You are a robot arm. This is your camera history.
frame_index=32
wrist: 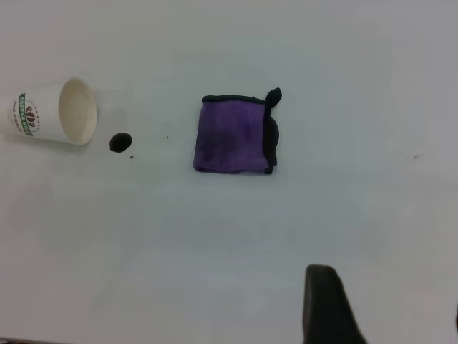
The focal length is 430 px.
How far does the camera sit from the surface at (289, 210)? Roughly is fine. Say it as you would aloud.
fifty-three centimetres
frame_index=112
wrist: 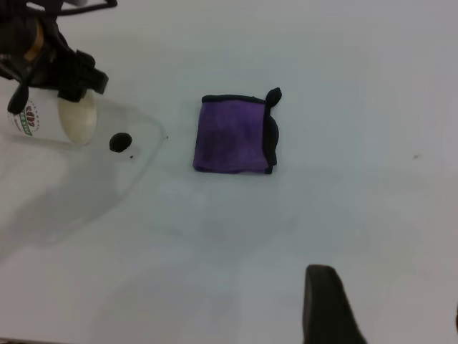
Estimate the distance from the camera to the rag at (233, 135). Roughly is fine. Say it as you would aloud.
fifty-nine centimetres
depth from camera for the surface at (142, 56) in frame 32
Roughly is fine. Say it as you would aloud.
seventy centimetres
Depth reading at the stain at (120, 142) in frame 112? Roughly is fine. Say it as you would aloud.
sixty-one centimetres
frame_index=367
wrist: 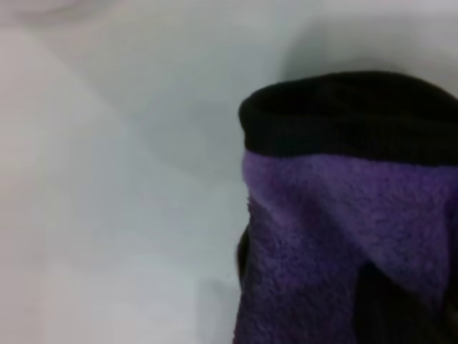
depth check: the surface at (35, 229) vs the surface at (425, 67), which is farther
the surface at (35, 229)
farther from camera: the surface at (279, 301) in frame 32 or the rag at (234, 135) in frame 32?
the rag at (234, 135) in frame 32
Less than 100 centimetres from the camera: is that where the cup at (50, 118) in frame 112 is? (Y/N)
Y
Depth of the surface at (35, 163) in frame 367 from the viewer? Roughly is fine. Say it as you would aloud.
fifteen centimetres
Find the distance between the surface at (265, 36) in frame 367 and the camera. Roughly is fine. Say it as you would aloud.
twelve centimetres
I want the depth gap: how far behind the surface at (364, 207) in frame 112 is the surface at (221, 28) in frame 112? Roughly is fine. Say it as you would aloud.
nineteen centimetres
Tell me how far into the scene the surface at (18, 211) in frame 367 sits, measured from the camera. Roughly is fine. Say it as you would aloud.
fifteen centimetres
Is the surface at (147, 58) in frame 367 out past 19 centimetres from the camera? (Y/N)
N
